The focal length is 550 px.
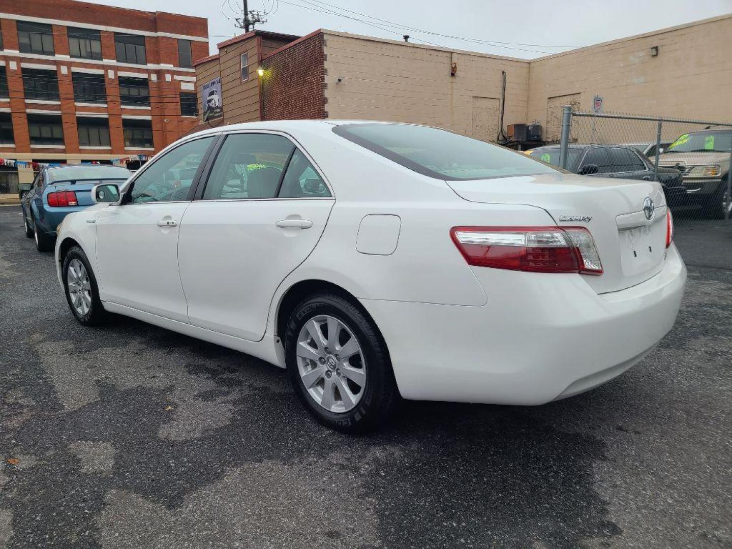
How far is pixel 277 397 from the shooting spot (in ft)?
10.7

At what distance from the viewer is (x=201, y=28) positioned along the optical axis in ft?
152

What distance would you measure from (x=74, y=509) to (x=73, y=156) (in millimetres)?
46715

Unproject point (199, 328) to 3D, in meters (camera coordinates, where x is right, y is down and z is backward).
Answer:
(-1.04, 0.34, -3.45)

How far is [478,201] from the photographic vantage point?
225cm

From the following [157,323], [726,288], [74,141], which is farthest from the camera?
[74,141]

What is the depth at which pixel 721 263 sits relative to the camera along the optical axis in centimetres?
693

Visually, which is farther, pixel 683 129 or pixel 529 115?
pixel 529 115

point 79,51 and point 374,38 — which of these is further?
point 79,51

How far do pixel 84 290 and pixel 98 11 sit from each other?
47.3 metres

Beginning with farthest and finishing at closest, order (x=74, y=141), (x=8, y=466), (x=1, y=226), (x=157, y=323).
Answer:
(x=74, y=141), (x=1, y=226), (x=157, y=323), (x=8, y=466)

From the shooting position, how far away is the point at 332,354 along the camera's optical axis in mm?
2719

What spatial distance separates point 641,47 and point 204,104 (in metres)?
17.2

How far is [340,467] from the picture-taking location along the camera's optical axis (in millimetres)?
2494

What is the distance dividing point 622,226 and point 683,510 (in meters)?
1.15

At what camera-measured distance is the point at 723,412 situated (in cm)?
296

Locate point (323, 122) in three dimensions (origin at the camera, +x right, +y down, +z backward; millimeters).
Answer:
(-243, -860, -3125)

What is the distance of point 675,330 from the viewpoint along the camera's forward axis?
4.34 metres

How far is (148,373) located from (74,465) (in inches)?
46.5

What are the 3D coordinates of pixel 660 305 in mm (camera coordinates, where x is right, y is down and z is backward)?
(1337, 142, -2508)

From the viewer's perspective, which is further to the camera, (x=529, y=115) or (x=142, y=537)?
(x=529, y=115)

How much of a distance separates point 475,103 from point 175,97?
33.4 metres

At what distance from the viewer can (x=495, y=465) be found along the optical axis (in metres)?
2.49
